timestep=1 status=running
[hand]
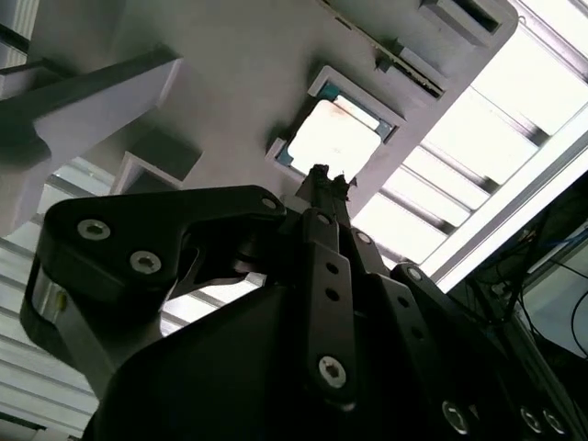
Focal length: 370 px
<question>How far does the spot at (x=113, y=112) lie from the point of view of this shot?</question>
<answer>roughly 15.3 centimeters</answer>
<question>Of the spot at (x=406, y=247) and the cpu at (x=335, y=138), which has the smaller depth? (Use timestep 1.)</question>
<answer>the cpu at (x=335, y=138)</answer>
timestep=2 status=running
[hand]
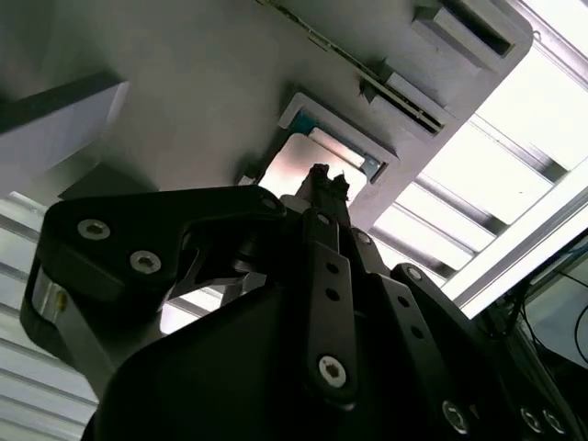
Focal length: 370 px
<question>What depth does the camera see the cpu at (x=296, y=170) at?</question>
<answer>roughly 17.2 centimeters</answer>
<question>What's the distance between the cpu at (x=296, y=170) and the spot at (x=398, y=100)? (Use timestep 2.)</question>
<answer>roughly 5.5 centimeters</answer>
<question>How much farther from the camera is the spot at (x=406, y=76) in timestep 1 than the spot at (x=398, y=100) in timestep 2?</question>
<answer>4.1 centimeters</answer>
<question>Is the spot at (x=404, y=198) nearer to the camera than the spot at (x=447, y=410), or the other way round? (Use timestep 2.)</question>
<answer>the spot at (x=447, y=410)</answer>
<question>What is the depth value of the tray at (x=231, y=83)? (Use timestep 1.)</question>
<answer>roughly 20.8 centimeters</answer>
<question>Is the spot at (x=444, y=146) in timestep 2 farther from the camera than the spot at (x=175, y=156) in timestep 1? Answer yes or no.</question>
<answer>no</answer>
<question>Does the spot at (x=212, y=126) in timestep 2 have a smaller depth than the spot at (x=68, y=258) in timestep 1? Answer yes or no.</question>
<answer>no</answer>
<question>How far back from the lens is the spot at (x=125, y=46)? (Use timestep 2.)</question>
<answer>roughly 16.1 centimeters</answer>
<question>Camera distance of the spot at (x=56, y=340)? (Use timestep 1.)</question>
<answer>roughly 8.0 centimeters</answer>
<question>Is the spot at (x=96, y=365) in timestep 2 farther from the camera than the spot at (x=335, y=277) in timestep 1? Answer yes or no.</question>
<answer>no</answer>
